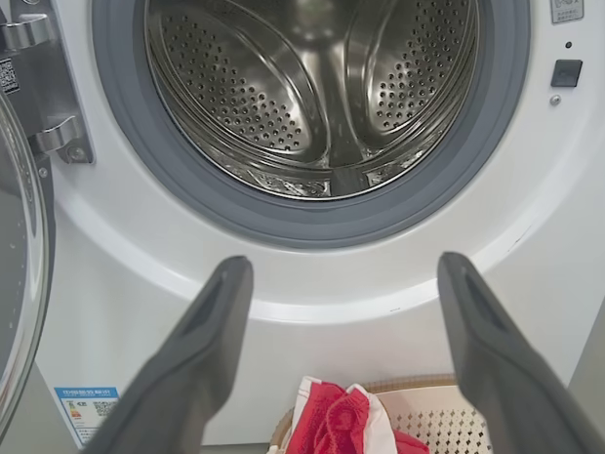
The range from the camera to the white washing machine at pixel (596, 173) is 37.9cm.
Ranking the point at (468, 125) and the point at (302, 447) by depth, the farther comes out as the point at (302, 447).
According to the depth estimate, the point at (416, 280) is 46.8cm from the camera.
